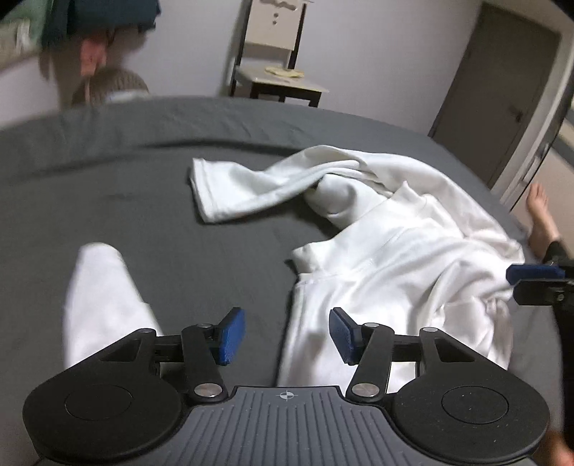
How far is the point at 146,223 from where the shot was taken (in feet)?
0.670

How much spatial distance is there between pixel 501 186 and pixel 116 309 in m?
2.617

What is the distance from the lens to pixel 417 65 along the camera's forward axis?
1.700 meters

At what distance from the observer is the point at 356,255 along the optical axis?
205 mm

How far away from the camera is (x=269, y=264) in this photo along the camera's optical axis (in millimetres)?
212

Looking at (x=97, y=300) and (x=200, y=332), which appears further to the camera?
(x=97, y=300)

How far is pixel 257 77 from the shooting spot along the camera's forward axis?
3.405 feet

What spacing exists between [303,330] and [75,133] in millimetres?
373

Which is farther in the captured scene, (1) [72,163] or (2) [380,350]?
(1) [72,163]

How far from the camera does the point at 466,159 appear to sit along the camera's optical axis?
209.6cm

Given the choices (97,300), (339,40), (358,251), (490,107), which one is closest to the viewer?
(97,300)

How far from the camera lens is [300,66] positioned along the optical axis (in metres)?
1.421

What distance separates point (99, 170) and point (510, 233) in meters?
0.649

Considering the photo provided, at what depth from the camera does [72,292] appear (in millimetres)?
130

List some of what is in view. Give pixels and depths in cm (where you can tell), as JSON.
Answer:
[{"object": "white sweatshirt", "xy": [405, 251]}, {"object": "grey bed", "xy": [108, 186], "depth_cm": 20.7}]

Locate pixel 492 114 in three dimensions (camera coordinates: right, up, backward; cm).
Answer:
(188.5, 127.6, -174.2)

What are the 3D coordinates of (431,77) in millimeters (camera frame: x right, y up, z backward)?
(1292, 1585, -1830)

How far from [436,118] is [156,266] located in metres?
2.998
